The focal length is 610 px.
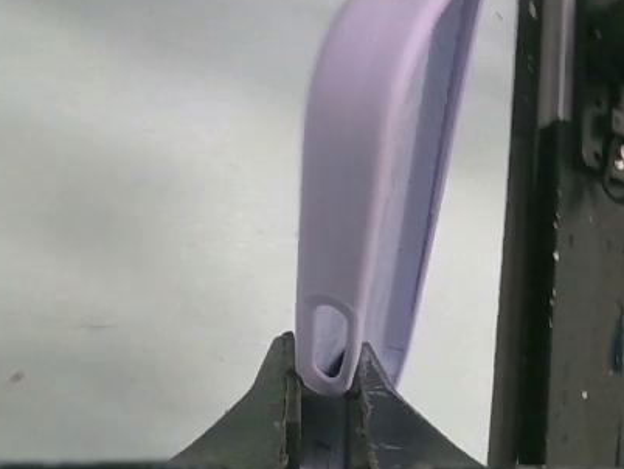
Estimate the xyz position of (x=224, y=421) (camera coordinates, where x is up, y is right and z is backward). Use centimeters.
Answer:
(-3.0, -1.4, -9.6)

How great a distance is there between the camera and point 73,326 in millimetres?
261

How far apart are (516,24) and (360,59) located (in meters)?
0.396

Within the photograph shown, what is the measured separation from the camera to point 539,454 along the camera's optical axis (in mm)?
347

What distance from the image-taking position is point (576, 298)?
384 millimetres

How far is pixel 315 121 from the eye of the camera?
0.076 metres

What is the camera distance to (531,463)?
0.345 meters

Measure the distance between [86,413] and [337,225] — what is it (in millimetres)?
215

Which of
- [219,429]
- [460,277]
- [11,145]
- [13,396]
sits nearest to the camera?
[219,429]

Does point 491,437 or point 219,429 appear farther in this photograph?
point 491,437

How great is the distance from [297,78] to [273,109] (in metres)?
0.025

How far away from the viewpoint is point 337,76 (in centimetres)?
7.4

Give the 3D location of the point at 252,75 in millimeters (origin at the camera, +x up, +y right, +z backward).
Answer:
(83, -31, -327)

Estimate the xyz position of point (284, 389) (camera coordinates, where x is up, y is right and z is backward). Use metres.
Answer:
(-0.028, -0.005, -0.110)

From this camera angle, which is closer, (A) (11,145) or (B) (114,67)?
(A) (11,145)

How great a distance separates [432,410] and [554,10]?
0.305 m

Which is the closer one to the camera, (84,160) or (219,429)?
(219,429)

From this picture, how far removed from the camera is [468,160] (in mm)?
376

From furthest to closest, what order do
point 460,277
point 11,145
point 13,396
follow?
1. point 460,277
2. point 11,145
3. point 13,396

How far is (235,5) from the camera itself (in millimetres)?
333

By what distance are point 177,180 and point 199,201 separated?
0.046ft

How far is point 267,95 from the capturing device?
1.077ft
